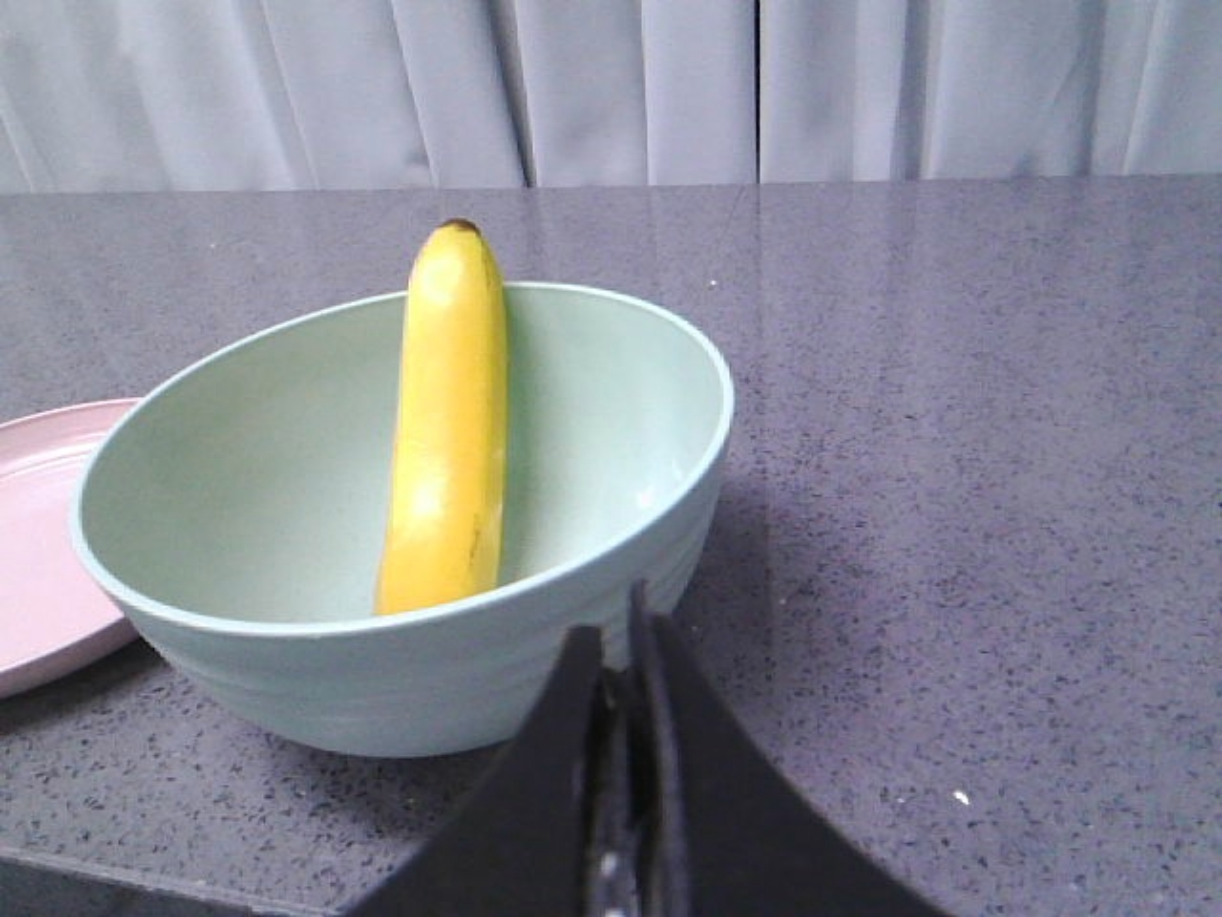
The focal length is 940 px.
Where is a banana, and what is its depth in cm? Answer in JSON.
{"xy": [447, 467], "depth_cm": 31.7}
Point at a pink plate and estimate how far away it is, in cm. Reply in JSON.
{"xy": [62, 621], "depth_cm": 36.9}
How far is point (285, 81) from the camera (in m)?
0.818
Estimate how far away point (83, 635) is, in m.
0.329
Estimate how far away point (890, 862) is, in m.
0.255
